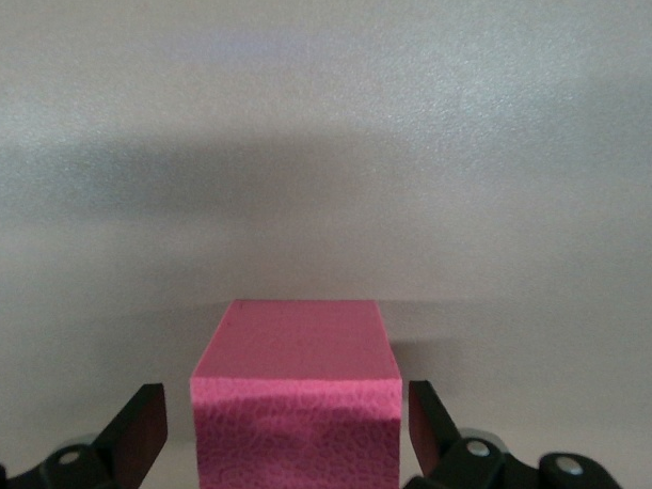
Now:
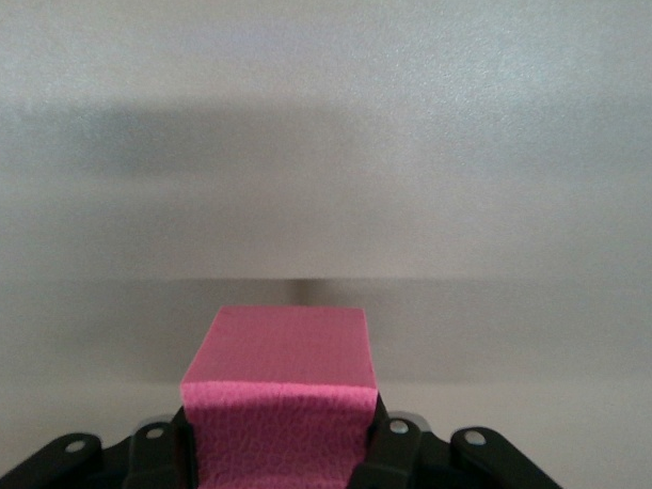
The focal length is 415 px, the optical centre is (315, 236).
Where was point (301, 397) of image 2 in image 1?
moved
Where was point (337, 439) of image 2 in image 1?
moved
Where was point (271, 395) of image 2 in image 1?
moved
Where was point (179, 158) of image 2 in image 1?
[94, 244]
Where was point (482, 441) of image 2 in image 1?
on the gripper
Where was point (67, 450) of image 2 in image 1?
on the gripper
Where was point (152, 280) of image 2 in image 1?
[79, 385]
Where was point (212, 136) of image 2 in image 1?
[128, 215]
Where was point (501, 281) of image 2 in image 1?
[496, 357]
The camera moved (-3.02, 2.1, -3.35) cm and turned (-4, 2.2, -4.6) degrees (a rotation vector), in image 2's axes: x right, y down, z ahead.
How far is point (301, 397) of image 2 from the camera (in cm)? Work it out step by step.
Match in image 1: it moved, so can't triangulate
Depth ≈ 12.0 cm
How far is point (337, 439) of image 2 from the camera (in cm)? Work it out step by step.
Match in image 1: it moved, so can't triangulate
Depth ≈ 12.4 cm
